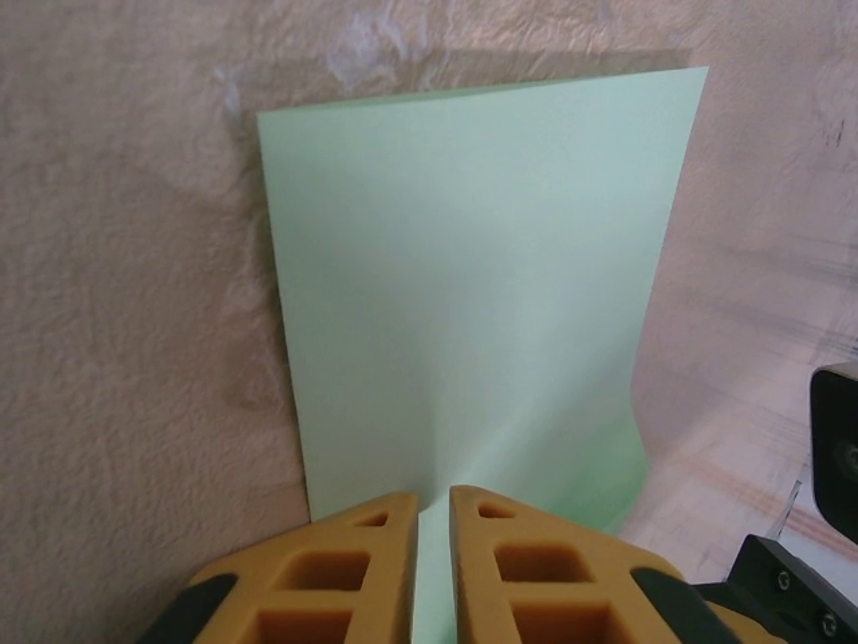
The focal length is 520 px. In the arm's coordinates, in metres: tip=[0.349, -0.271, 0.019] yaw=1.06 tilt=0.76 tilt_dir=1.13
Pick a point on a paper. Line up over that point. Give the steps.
Paper: pixel (469, 238)
Where the gripper would land: (421, 504)
Offset right in the picture ≈ 0.008 m
Offset up in the picture ≈ 0.048 m
Picture right, in the arm's axes = (cos(yaw), sin(yaw)) = (cos(1.06), sin(1.06)) = (0.489, 0.872)
Picture up, in the arm's axes = (-sin(yaw), cos(yaw)) = (-0.872, 0.489)
Move = offset right × picture right + offset up × picture up = 0.008 × (0.489, 0.872) + 0.048 × (-0.872, 0.489) = (-0.038, 0.030) m
New position = tip + move = (0.349, -0.271) + (-0.038, 0.030) = (0.311, -0.241) m
Distance to move = √((-0.038)² + 0.030²) = 0.048 m
Lined up to begin with (within 0.02 m)? 0.048 ≥ 0.02, so no
